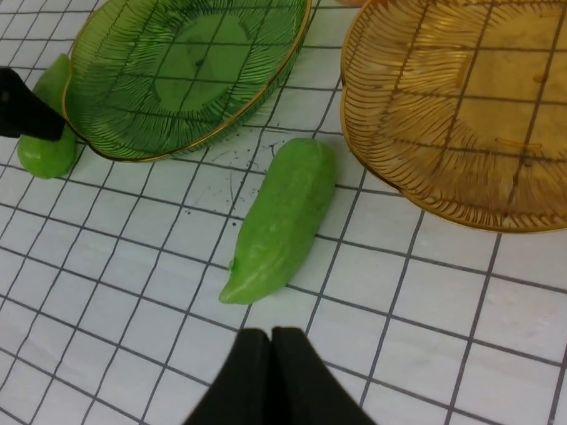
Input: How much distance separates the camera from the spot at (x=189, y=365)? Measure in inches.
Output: Its depth is about 15.7 in.
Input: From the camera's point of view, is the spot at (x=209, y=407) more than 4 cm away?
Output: Yep.
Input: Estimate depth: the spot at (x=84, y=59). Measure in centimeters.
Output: Estimated at 54.8 cm.
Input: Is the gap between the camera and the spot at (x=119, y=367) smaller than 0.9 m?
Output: Yep.
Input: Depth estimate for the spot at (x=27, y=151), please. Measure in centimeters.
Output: It's about 50.4 cm away.
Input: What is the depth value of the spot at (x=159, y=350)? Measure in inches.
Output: Maybe 16.3 in.
